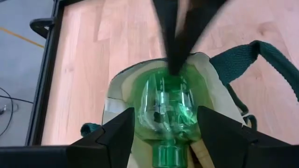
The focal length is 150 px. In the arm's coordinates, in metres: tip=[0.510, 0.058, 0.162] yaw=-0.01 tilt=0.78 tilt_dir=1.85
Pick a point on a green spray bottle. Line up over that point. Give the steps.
Green spray bottle: pixel (166, 109)
Where the gripper would land: (166, 114)
Error right in the picture: about 0.000 m
Error up in the picture: about 0.003 m
Picture right, in the arm's axes = (cos(yaw), sin(yaw)) = (cos(-0.01), sin(-0.01)) = (1.000, -0.010)
Picture up, in the arm's axes = (-sin(yaw), cos(yaw)) = (0.010, 1.000)
Move = error right * picture right + error up * picture up = 0.000 * (1.000, -0.010) + 0.003 * (0.010, 1.000) = (0.000, 0.003) m
Goal = tip + move = (0.510, 0.058) + (0.000, 0.003) = (0.510, 0.061) m
Distance to move = sqrt(0.000^2 + 0.003^2) = 0.003 m
Lined up to begin with (within 0.02 m)? 0.003 < 0.02, so yes
